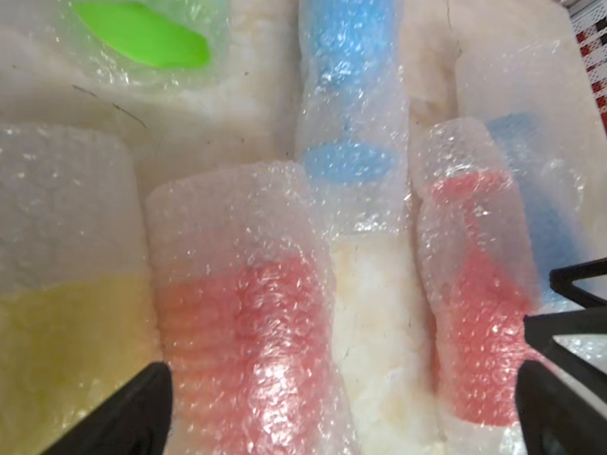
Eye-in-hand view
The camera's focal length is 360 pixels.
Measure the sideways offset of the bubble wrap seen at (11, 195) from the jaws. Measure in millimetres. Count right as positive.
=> -119
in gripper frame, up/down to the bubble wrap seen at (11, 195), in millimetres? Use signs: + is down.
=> -26
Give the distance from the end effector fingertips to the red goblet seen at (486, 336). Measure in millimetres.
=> 199
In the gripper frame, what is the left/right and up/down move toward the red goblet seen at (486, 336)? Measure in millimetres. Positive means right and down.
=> 104, 122
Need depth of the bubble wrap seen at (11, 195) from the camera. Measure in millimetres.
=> 128
